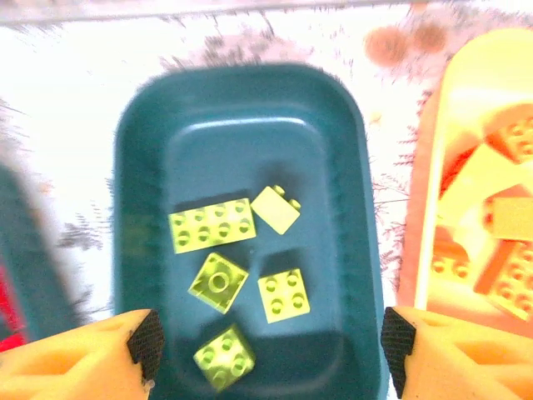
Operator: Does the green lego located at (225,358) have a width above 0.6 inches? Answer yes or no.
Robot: yes
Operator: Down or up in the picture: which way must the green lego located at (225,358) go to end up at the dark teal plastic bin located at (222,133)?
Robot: up
